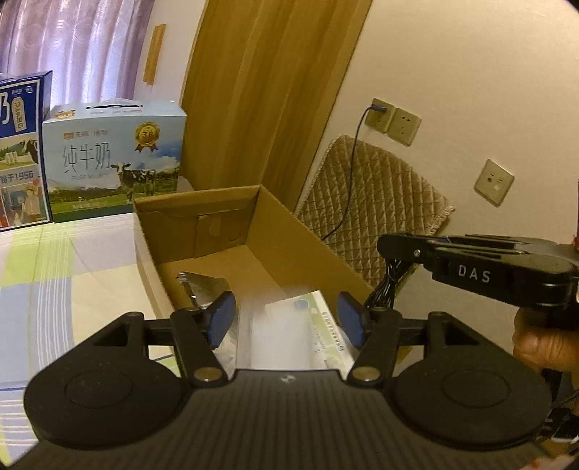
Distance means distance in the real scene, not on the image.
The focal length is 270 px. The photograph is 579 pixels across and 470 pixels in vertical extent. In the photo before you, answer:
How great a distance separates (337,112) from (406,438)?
0.911m

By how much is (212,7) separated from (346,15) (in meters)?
0.419

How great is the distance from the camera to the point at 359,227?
751 mm

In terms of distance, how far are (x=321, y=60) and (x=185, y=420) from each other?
849 millimetres

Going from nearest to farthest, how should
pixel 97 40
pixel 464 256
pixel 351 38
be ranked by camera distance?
pixel 464 256 < pixel 351 38 < pixel 97 40

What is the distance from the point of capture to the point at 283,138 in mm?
795

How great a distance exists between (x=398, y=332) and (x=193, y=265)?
1.299ft

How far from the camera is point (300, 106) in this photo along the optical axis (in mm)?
753

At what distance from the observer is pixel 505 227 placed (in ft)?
1.634

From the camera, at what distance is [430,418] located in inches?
1.59

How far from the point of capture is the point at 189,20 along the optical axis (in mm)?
478

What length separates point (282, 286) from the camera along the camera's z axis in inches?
17.54

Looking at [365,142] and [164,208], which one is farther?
[365,142]

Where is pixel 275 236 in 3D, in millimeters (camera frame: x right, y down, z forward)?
(-20, 9, 434)

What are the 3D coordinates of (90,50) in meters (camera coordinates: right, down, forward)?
(-0.900, -0.824, 0.761)

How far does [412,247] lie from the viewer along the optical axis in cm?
17.1

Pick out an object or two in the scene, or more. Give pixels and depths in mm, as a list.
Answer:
- crumpled silvery wrapper (203,284): 341 mm
- open cardboard box (290,231): 403 mm

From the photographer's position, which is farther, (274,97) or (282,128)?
(282,128)
